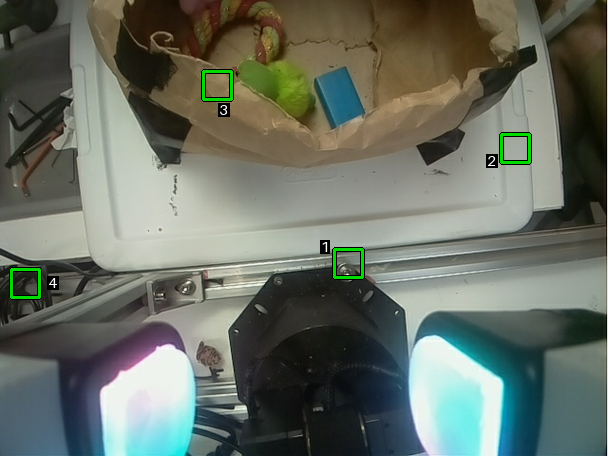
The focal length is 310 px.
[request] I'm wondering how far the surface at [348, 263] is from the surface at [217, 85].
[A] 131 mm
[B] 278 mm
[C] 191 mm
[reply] C
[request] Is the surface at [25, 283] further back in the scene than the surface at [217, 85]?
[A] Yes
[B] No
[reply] A
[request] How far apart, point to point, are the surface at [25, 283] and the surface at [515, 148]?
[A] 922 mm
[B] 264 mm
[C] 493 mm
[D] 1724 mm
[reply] C
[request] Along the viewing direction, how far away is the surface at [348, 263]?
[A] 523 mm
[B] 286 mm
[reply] B
